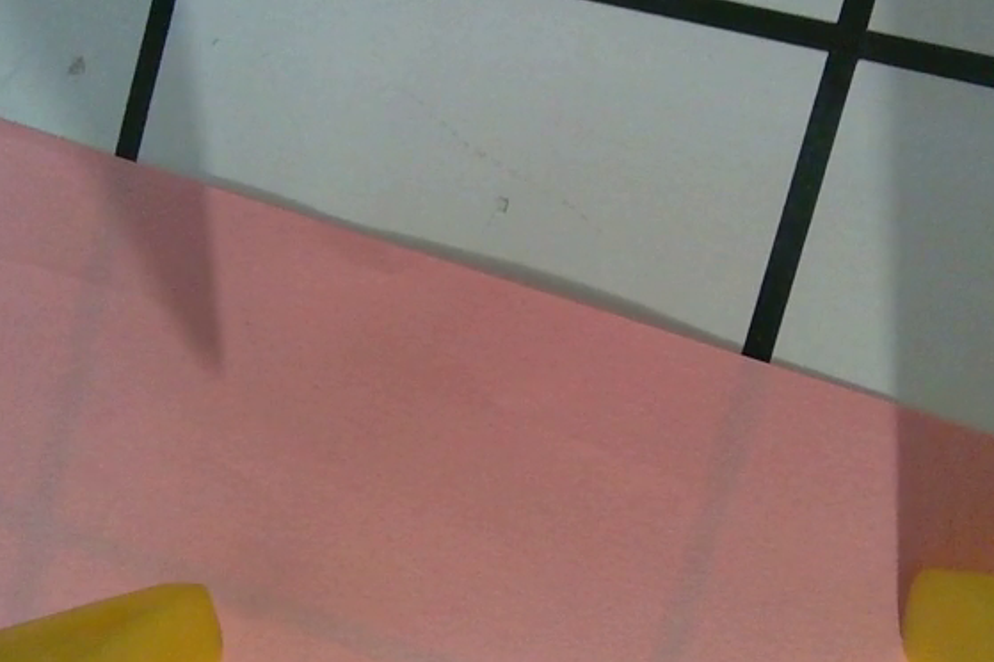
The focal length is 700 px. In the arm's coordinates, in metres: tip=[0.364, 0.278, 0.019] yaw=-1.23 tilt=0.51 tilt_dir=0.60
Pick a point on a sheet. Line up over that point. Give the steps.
Sheet: pixel (470, 527)
Going straight down, the gripper lands at: (562, 598)
Gap right in the image ≈ -0.013 m
Gap up in the image ≈ 0.010 m
Image right, in the arm's axes = (cos(yaw), sin(yaw)) = (cos(-1.23), sin(-1.23)) = (0.334, -0.942)
Image up, in the arm's axes = (-sin(yaw), cos(yaw)) = (0.942, 0.334)
Move = gap right * image right + gap up * image up = -0.013 * (0.334, -0.942) + 0.010 * (0.942, 0.334) = (0.005, 0.016) m
Target = tip + move = (0.364, 0.278) + (0.005, 0.016) = (0.369, 0.294) m
Length of the move = sqrt(0.005^2 + 0.016^2) = 0.017 m
Lined up to begin with (within 0.02 m)? 0.017 < 0.02, so yes
